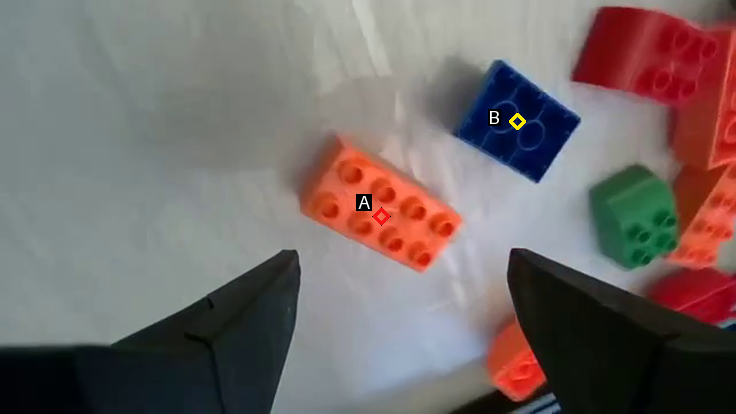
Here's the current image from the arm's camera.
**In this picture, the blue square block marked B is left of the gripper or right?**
Right.

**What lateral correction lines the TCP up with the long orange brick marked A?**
Left by 0.4 cm.

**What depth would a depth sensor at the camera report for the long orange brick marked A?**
~15.4 cm.

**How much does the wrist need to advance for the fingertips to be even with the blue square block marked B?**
~5.7 cm.

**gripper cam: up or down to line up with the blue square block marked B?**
Up.

